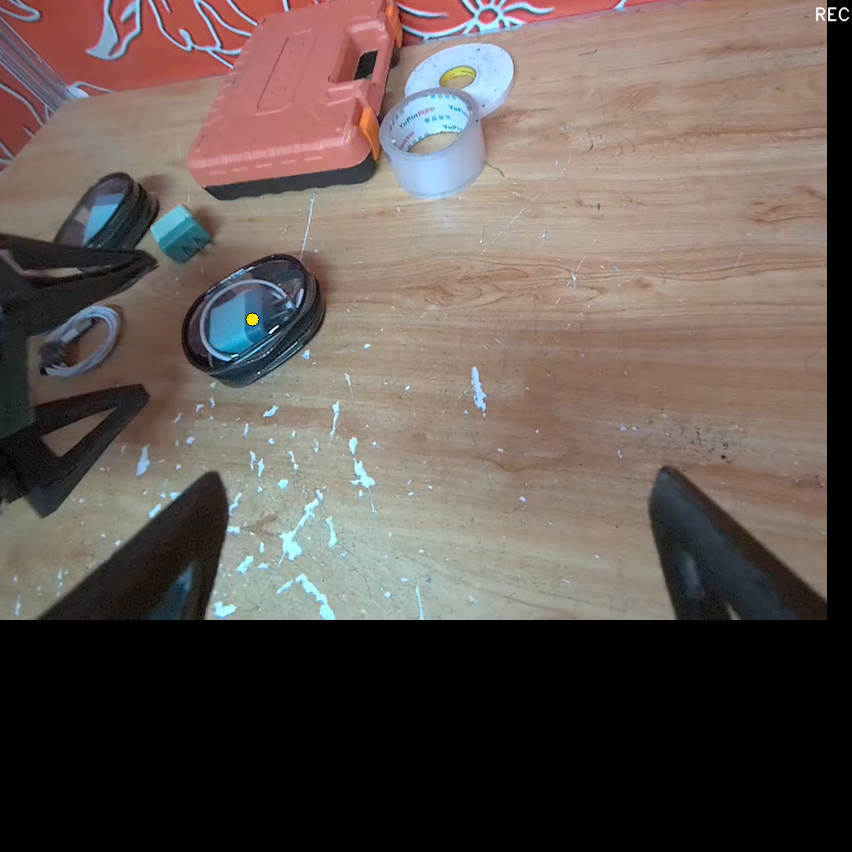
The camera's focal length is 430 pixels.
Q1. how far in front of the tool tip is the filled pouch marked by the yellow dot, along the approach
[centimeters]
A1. roughly 20.9 cm

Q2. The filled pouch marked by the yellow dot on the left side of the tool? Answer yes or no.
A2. yes

